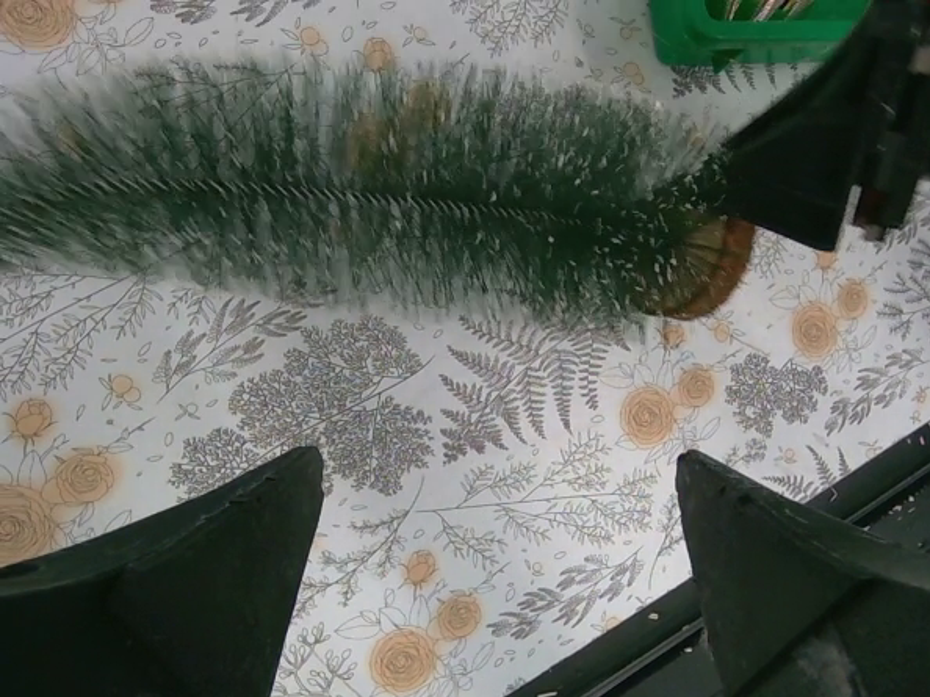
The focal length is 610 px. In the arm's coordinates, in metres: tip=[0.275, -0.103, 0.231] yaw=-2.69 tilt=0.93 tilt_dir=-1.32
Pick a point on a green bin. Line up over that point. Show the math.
Green bin: pixel (694, 35)
Going straight down, the gripper lands at: (401, 425)
Error right in the picture ≈ 0.155 m
Error up in the picture ≈ 0.228 m
Picture right, in the arm's axes = (cos(yaw), sin(yaw)) = (cos(-2.69), sin(-2.69)) = (-0.900, -0.436)
Picture up, in the arm's axes = (-sin(yaw), cos(yaw)) = (0.436, -0.900)
Move = error right * picture right + error up * picture up = 0.155 * (-0.900, -0.436) + 0.228 * (0.436, -0.900) = (-0.040, -0.273) m
Target = tip + move = (0.275, -0.103) + (-0.040, -0.273) = (0.235, -0.376) m
Length of the move = sqrt((-0.040)^2 + (-0.273)^2) = 0.276 m
Lined up already (within 0.02 m)? 0.276 >= 0.02, so no
